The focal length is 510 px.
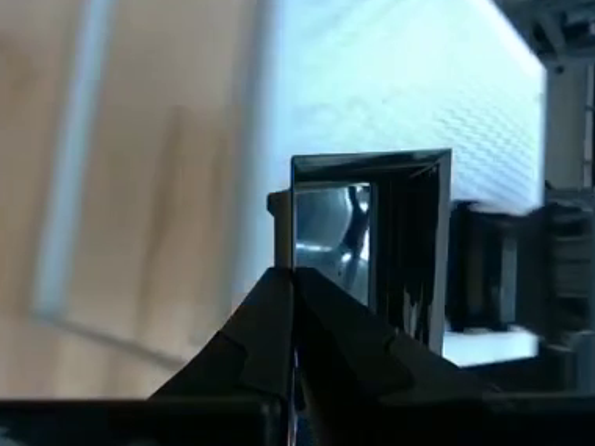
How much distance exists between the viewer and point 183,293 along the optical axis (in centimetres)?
33.6

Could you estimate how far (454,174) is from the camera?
0.291 metres

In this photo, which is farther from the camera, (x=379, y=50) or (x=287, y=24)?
(x=379, y=50)

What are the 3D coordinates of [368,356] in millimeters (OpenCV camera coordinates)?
(9, 18, 70)

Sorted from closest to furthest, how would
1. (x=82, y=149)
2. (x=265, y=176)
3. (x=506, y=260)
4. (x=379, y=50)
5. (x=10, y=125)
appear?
(x=265, y=176), (x=379, y=50), (x=10, y=125), (x=82, y=149), (x=506, y=260)

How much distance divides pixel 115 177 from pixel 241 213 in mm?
157

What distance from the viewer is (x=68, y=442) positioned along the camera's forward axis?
1.29 inches

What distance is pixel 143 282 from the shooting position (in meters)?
0.311

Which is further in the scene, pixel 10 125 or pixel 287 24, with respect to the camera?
pixel 10 125

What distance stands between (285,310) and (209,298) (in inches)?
10.94

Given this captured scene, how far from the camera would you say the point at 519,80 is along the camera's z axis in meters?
0.379

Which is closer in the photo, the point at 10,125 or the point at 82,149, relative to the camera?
the point at 10,125

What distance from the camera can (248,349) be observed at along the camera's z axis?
0.069 meters

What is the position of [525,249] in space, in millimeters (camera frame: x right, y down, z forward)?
(131, 15, 308)

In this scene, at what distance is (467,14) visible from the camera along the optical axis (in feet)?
0.999

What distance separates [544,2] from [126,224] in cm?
352.9

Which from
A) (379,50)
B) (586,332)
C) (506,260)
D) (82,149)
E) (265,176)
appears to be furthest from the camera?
(586,332)

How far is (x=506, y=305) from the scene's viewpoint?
0.304 metres

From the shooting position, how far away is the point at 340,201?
0.460 feet

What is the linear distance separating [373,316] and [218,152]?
11.48 inches

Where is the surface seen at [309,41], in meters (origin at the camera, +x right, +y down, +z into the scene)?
(0.004, -0.067, 0.188)

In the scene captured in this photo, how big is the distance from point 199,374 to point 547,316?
30.8 cm

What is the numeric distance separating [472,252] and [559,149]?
4020 millimetres
